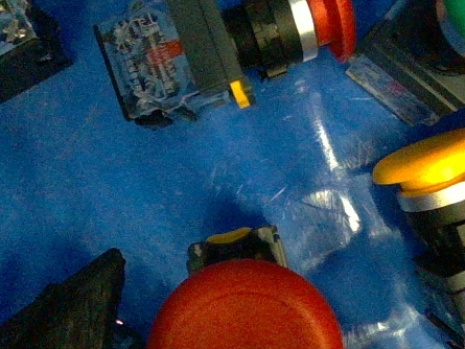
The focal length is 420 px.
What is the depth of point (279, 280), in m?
0.076
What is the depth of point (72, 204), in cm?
15.2
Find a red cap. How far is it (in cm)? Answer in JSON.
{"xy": [247, 340], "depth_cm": 7.4}
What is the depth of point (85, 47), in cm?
15.5
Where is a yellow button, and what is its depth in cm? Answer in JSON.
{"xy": [437, 162], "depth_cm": 12.0}
